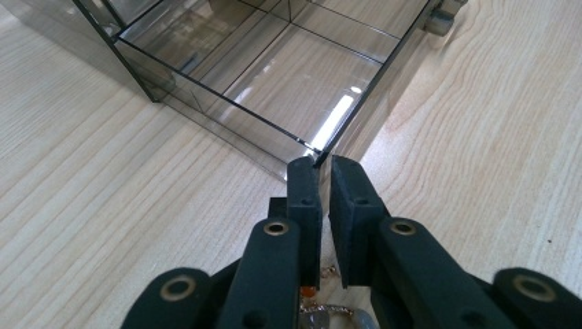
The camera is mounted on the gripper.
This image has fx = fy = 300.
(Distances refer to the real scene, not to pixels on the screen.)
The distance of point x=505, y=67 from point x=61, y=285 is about 21.9 cm.
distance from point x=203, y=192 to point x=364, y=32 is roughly 12.0 cm
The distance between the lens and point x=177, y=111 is 14.8 cm.
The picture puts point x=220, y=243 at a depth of 11.7 cm.
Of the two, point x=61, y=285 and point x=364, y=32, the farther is point x=364, y=32.
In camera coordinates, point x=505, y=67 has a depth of 14.6 cm.
